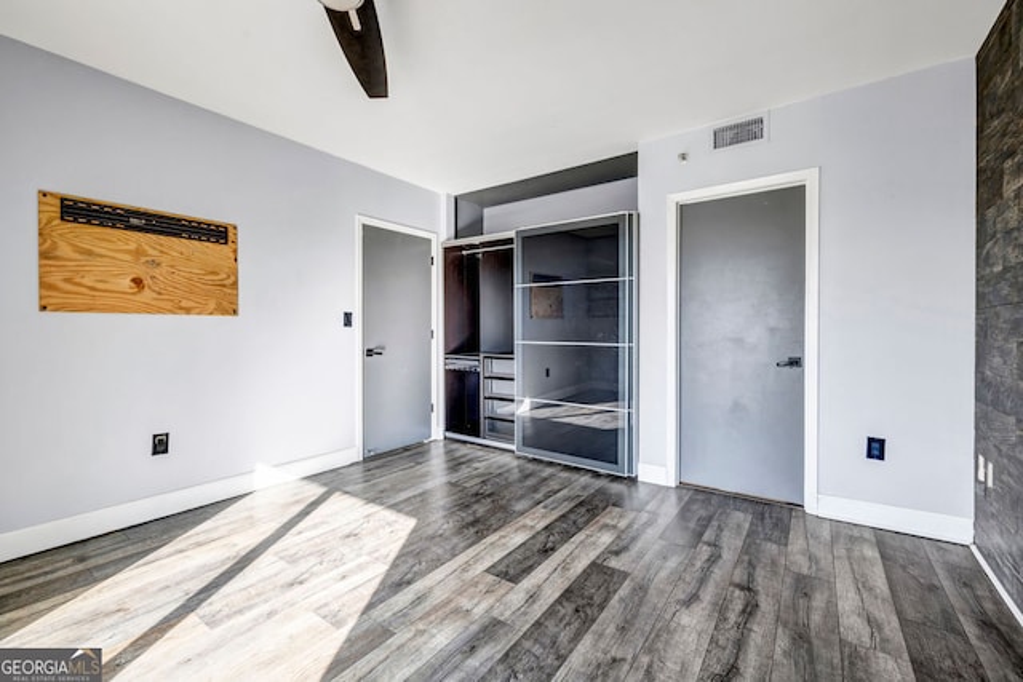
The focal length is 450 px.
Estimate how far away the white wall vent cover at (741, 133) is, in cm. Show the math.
Edges: (712, 139), (764, 127)
Actual size ≈ 36.6 cm
Size in pixels = √((764 - 712)² + (139 - 127)²) = 53 px
Distance from the camera = focal length × actual size / size in pixels = 450 × 36.6 / 53 = 310.8 cm
